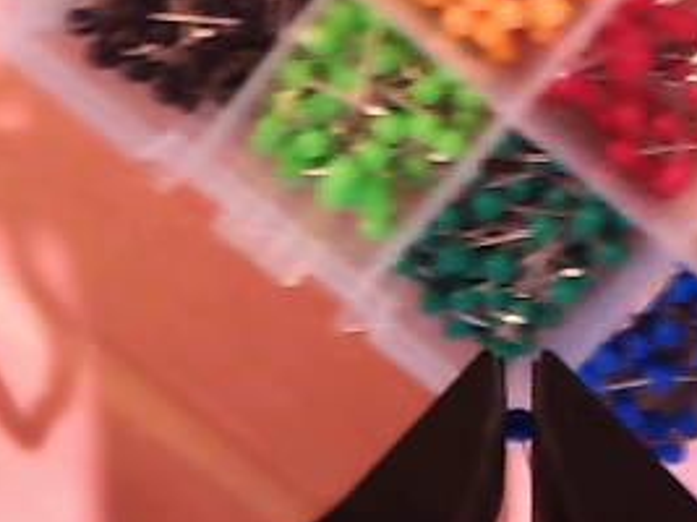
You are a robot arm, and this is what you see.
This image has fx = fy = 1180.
Looking at pixel x=361, y=337 and the blue pin at x=518, y=426, the one further back is pixel x=361, y=337.
Out of pixel x=614, y=74 and pixel x=63, y=447, closest to the camera is pixel x=614, y=74.
Pixel x=680, y=251 sits 0.139 m from the camera.
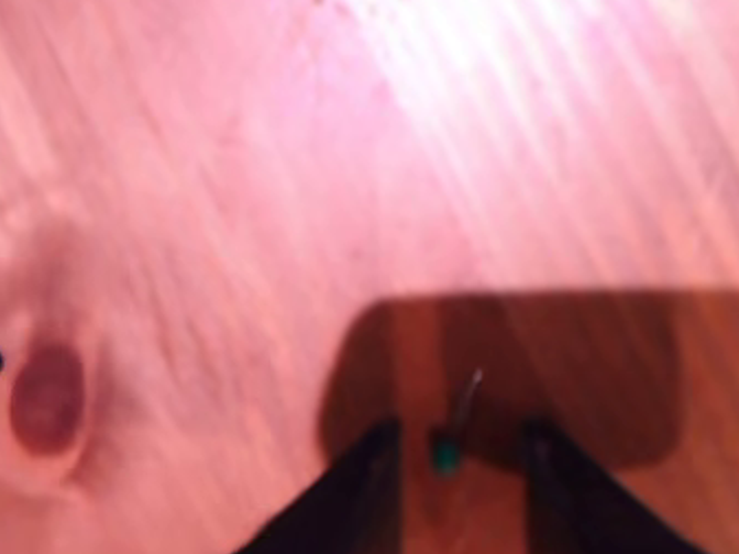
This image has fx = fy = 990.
Looking at pixel x=73, y=508 and pixel x=667, y=95, the one further back is pixel x=73, y=508.
The dark green loose pin at x=449, y=453 sits 0.135 m from the camera.
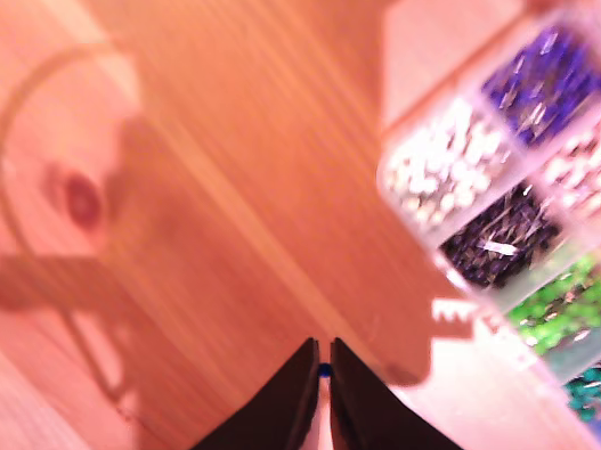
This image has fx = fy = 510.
Looking at the box at x=536, y=198 and pixel x=53, y=207, the one further back is pixel x=53, y=207.
The tiny blue pin at x=324, y=370 sits 0.118 m from the camera.
